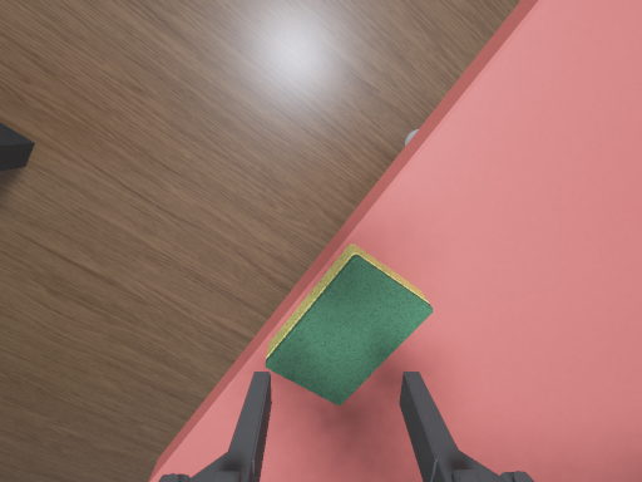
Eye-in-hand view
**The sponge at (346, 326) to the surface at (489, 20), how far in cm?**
The distance is about 109.8 cm.

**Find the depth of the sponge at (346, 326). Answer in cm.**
Somewhere near 19.8 cm.

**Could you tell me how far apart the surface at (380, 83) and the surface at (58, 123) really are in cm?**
~100.3 cm

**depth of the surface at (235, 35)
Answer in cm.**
I'd say 89.3 cm.

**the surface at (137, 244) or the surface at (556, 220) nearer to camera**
The nearer one is the surface at (556, 220).

